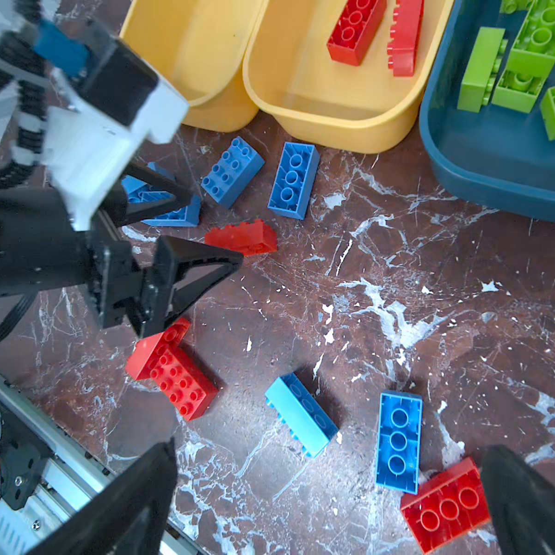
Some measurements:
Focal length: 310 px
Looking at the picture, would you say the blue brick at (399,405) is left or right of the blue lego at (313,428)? right
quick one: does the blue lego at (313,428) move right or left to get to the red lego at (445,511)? right
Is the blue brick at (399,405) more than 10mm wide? yes
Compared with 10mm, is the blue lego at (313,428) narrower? no
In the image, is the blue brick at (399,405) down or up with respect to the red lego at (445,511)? up
